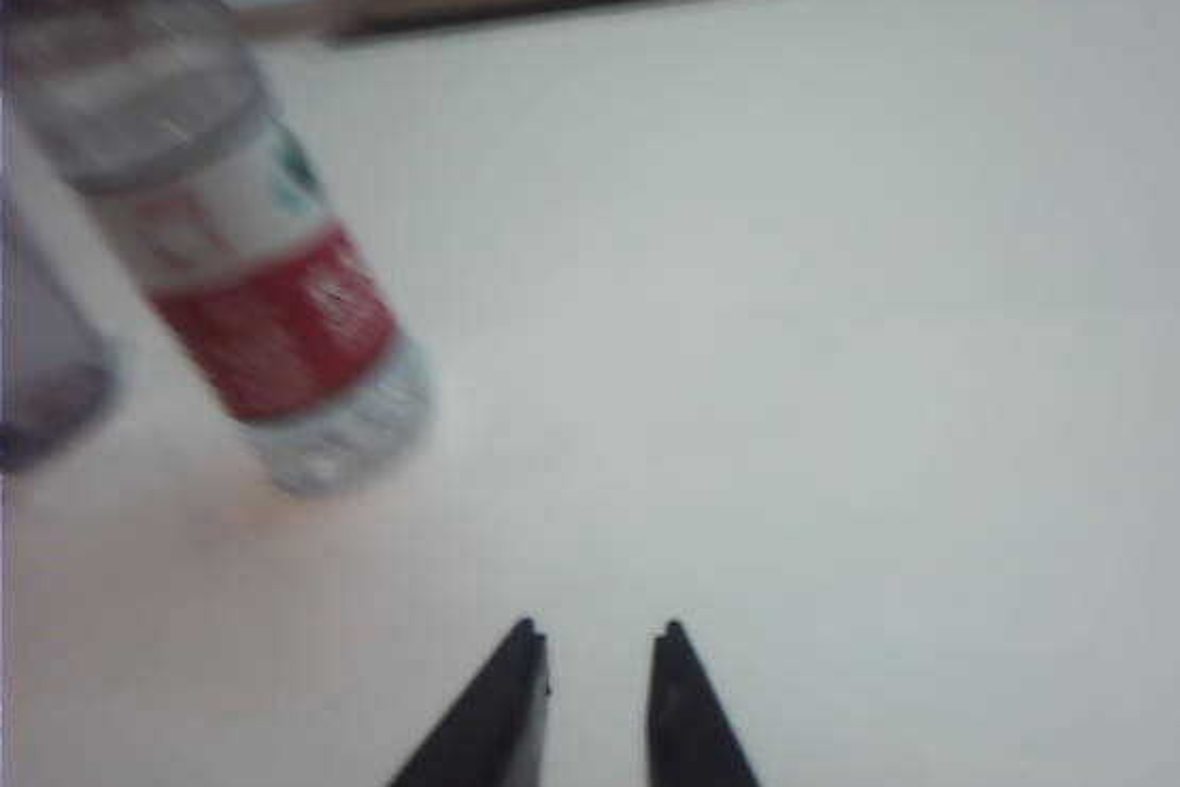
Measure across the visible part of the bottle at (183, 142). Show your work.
True size ≈ 6.0 cm
Edge pixels: (86, 208), (268, 87)
Size in pixels = √((268 - 86)² + (208 - 87)²) = 219 px
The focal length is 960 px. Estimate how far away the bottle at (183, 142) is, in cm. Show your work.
Depth = focal length × true size / size in pixels = 960 × 6.0 / 219 = 26.3 cm
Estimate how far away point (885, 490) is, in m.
0.282
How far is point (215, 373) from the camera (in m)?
0.307
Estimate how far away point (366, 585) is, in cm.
30.0
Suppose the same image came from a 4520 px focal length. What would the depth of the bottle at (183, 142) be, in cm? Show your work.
Depth = focal length × true size / size in pixels = 4520 × 6.0 / 219 = 123.8 cm
